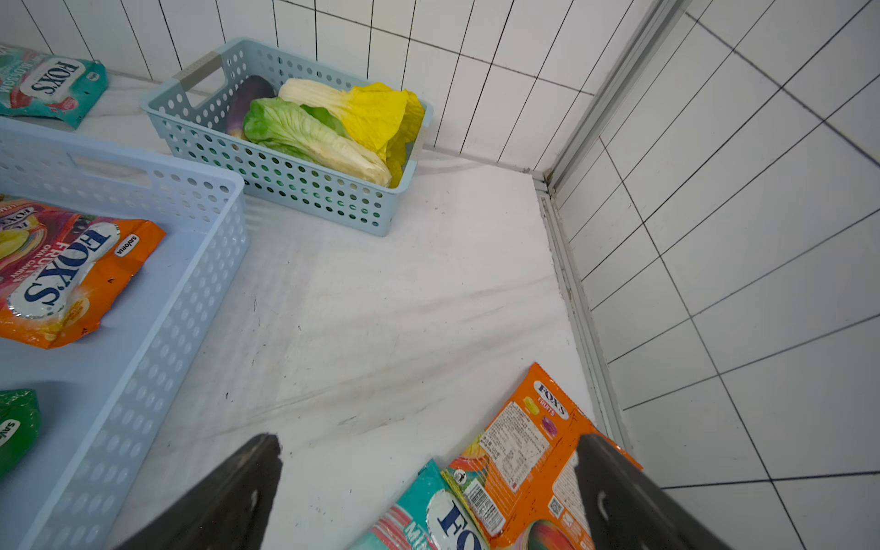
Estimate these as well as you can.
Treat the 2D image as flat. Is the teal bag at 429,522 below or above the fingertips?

Below.

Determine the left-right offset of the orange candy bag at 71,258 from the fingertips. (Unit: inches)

12.2 left

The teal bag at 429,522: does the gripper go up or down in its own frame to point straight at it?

down

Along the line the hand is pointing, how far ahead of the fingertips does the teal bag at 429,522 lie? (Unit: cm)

7.3

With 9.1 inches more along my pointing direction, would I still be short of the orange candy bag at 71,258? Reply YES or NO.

NO.

